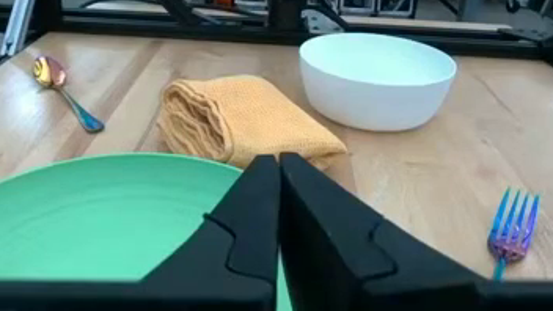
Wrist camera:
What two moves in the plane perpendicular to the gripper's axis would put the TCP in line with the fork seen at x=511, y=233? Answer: 18.6 cm right, then 16.2 cm down.
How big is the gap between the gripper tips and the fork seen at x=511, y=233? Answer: 31.4 cm.
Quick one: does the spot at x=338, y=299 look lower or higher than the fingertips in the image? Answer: Lower.
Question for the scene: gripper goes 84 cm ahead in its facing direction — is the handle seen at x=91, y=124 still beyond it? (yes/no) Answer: No.
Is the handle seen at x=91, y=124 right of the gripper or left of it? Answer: Left.
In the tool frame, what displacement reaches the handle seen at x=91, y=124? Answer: 14.3 cm left, then 15.3 cm down, then 35.1 cm forward.
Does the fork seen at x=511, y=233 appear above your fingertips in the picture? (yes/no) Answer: No.
